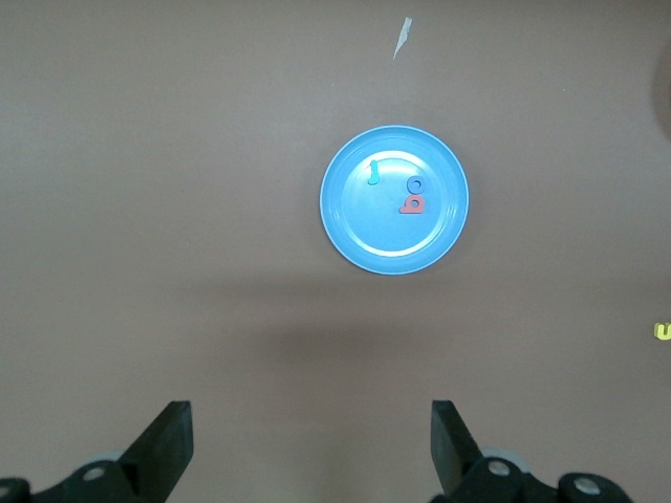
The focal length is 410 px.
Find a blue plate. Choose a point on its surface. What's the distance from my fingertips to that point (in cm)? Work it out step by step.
Where the fingertips would meet: pixel (313, 409), depth ≈ 16.4 cm
Blue plate: pixel (362, 236), depth ≈ 56.2 cm
Forward = object depth − fingertip depth = 56.2 − 16.4 = 39.8 cm
Right of the fingertips ≈ 4.3 cm
Down from the fingertips ≈ -9.0 cm
Straight-line distance = √(forward² + right² + down²) = √(39.8² + 4.3² + (-9.0)²) = 41.0 cm
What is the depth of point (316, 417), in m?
0.607
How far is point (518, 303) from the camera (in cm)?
58.5
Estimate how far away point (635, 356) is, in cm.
59.8
